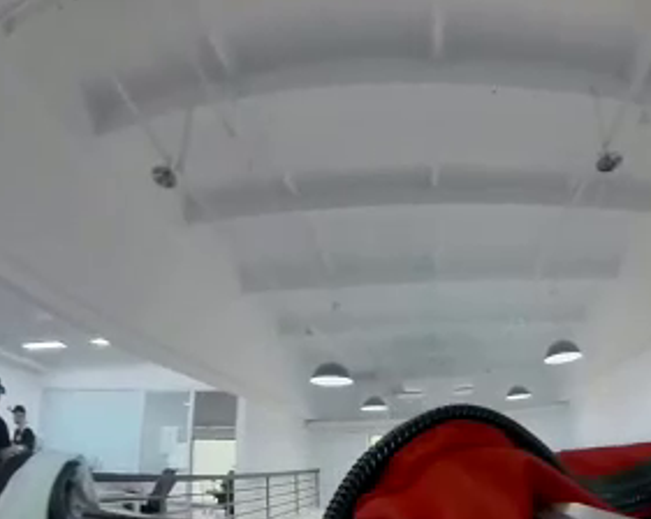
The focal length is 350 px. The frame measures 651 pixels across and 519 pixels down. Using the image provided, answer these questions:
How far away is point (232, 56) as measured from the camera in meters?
2.682

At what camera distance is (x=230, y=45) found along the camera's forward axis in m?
2.599

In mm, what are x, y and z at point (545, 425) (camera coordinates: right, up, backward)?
(4497, -3596, -5898)

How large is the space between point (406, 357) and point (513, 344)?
2231 mm

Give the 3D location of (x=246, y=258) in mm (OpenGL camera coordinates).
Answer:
(-1077, 25, -5180)

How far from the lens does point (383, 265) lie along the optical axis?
16.458 ft

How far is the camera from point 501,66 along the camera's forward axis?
2.255 meters

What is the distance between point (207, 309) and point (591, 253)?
5.340m

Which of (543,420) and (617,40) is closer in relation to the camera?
(617,40)

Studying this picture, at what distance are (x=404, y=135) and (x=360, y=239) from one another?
171.1 centimetres

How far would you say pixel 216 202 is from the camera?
13.937ft

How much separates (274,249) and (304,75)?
2.631 metres

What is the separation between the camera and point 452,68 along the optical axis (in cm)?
235.3

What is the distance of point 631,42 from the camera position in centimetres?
172.9

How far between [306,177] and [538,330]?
4.884m

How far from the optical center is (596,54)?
6.308 ft

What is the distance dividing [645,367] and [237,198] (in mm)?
5830

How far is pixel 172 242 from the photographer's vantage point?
14.199ft

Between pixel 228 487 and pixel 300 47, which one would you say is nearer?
pixel 300 47

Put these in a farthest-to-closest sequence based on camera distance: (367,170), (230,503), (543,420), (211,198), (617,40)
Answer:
(543,420)
(230,503)
(211,198)
(367,170)
(617,40)

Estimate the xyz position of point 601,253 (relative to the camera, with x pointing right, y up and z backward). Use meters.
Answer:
(3.742, 0.231, -3.867)

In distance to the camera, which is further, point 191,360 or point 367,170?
point 191,360

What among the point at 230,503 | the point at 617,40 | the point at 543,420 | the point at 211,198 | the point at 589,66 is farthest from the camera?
the point at 543,420
